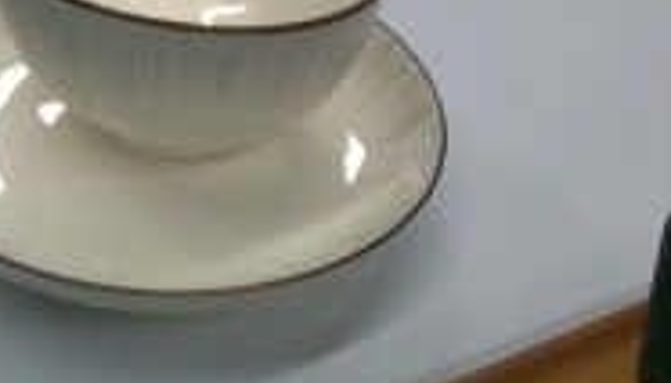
Can you tell how far the spot at pixel (59, 121) is from the camera?
A) 24.9 centimetres
B) 14.5 centimetres
C) 42.6 centimetres
A
Can you tell how far the spot at pixel (48, 56) is from the camera?
A) 19.4 centimetres
B) 33.6 centimetres
A
Can you tell how far the spot at pixel (48, 63) is from the camera?
A) 8.9 centimetres
B) 43.1 centimetres
C) 19.6 centimetres
C
Can you tell how far the spot at pixel (499, 52) is from the camera?
A) 20.4 centimetres
B) 35.9 centimetres
B
Can you tell how far the spot at pixel (315, 139) is from the camera?
A) 39.9 centimetres
B) 27.0 centimetres
B
Can you tell how far the spot at pixel (294, 352) is from the camera?
A) 31.2 centimetres
B) 21.3 centimetres
C) 14.5 centimetres
B
i need the depth for the spot at pixel (110, 251)
A) 89.8 centimetres
B) 43.7 centimetres
C) 21.2 centimetres
C
